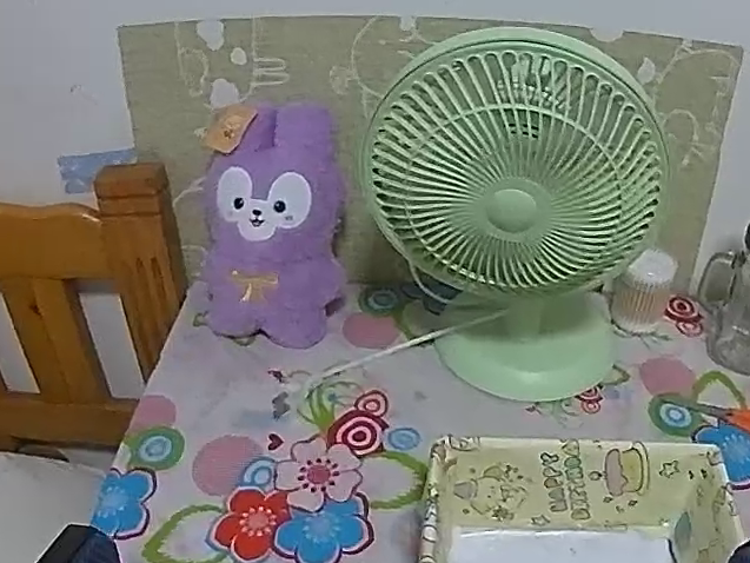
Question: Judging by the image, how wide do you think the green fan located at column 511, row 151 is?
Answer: Somewhere near 20.9cm.

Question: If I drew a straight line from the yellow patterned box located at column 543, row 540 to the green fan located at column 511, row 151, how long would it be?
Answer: Just about 27.1cm.

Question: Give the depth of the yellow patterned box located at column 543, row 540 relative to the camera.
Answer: The depth is 49.9cm.

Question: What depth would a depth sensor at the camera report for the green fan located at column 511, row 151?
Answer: Around 44.7cm.

